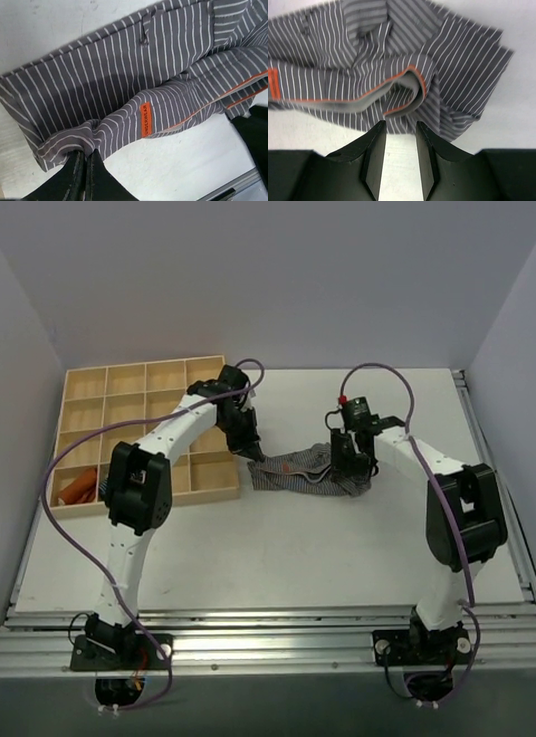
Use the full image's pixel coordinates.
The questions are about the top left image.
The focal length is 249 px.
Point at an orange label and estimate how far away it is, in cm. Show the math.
Pixel: (146, 120)
Edge pixels: (145, 102), (147, 136)
Apparent span = √((147 − 145)² + (136 − 102)²) = 34 px
Actual span ≈ 2.8 cm
Distance from the camera = focal length × actual span ÷ apparent span = 249 × 2.8 ÷ 34 = 20.5 cm
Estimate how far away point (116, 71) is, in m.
0.197
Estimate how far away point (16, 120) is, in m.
0.176
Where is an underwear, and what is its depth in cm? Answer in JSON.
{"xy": [149, 76], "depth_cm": 21.3}
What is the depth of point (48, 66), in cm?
16.9
